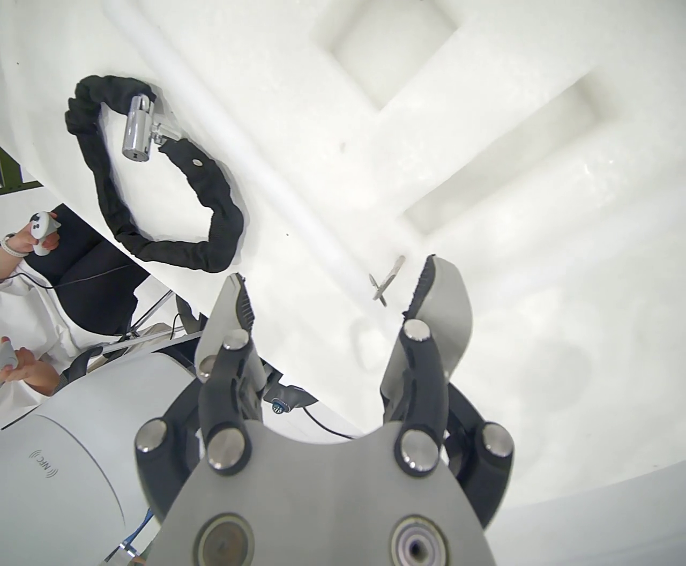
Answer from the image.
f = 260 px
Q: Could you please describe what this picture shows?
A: A two-fingered gripper hovers over a white surface holding a black fabric-covered loop with a silver lock and a small metallic item, while a person holding white controllers is partly visible at the left.
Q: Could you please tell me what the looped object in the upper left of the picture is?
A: A black sleeved chain lock
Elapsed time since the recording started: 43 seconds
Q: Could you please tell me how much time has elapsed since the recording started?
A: 43 seconds have elapsed since the recording started.
Q: How far would I have to move to get from the short polished silver cylinder at (136,129) to point (209,200) in a straight line (inches)?
A: 2.9 in
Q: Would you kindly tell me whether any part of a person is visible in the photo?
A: Yes, part of a person can be seen.
